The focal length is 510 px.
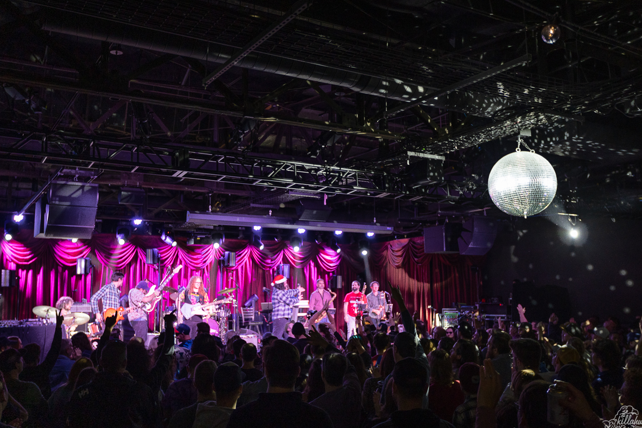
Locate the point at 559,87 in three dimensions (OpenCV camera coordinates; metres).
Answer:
(2.55, -1.35, 5.47)

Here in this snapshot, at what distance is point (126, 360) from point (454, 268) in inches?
628

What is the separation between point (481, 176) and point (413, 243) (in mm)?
7506

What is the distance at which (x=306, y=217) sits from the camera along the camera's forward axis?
14002 mm

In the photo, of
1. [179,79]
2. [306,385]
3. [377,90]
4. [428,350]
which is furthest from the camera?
[179,79]

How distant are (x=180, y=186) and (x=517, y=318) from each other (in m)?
9.33

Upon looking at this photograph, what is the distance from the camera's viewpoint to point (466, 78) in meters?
5.09

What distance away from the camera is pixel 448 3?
4.17m

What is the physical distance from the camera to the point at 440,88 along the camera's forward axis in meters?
5.51

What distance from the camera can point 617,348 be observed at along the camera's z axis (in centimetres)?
352

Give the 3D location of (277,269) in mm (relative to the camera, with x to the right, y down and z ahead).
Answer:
(-1454, 1823, 17006)

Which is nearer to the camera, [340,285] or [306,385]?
[306,385]

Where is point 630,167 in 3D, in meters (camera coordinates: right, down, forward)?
(6.07, -0.91, 10.05)

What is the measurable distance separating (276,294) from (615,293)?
8381 mm

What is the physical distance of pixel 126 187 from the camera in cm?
1285

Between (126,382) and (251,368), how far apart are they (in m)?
1.40

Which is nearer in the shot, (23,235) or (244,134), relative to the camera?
(244,134)

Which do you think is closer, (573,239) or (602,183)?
(602,183)

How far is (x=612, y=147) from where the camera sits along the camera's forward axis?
26.2 feet

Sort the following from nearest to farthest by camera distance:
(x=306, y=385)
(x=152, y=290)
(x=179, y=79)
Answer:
(x=306, y=385), (x=179, y=79), (x=152, y=290)

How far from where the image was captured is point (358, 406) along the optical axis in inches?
116

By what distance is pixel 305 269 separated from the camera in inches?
692

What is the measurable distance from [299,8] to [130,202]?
34.3 feet
